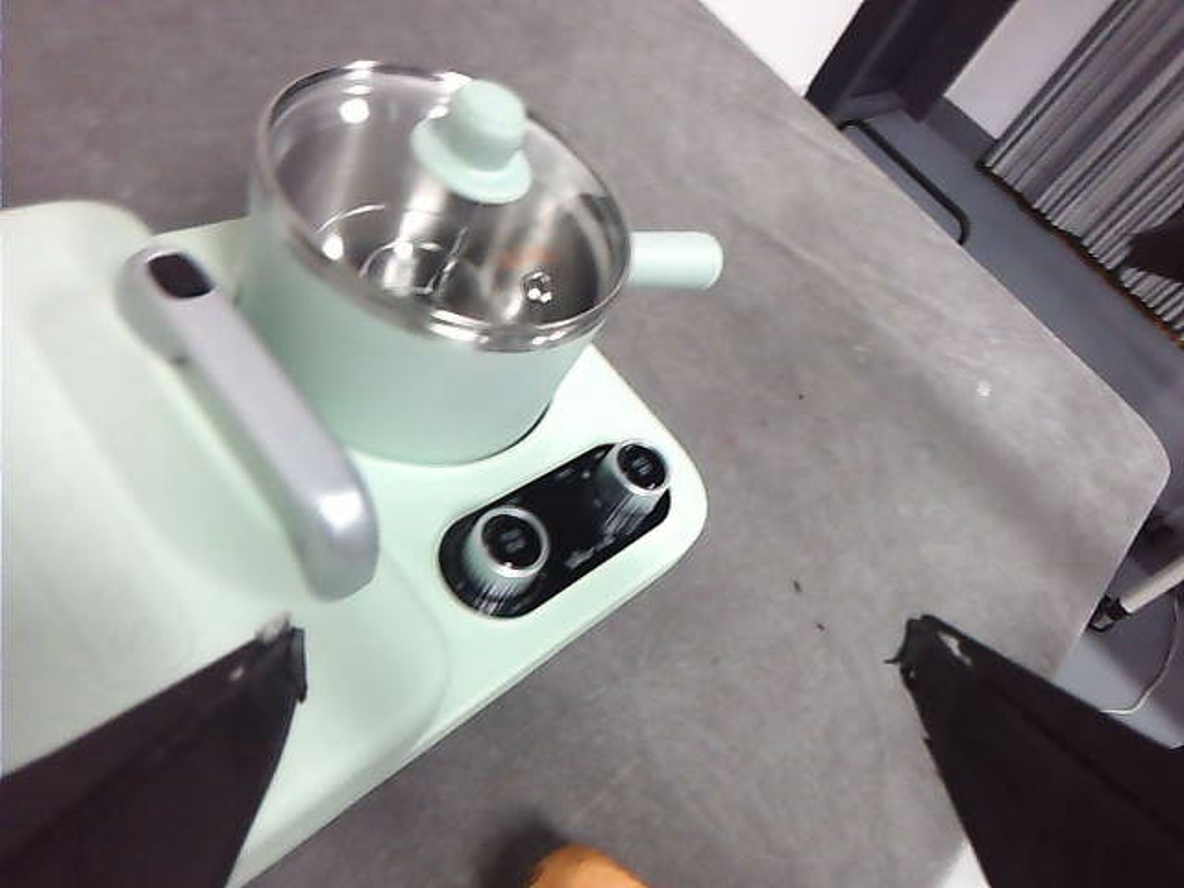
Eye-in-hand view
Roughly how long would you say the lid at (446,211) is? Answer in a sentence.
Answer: My estimate is 15.8 cm.
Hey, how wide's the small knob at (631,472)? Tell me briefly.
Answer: Best guess: 4.2 cm.
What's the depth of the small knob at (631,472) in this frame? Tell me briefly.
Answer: 40.2 cm, roughly.
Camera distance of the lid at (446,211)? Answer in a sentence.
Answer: It's about 34.4 cm away.
